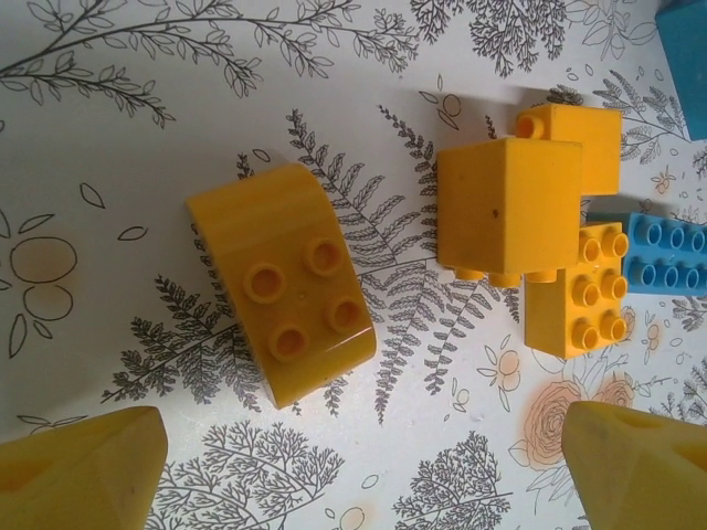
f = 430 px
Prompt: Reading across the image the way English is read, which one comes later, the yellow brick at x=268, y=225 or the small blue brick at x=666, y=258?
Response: The small blue brick

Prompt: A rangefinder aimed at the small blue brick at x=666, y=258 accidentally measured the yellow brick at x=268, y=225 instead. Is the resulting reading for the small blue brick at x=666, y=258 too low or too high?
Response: Too low

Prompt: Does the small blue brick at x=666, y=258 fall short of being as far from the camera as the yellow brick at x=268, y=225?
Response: No

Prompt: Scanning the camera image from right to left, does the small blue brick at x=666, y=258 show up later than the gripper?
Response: No

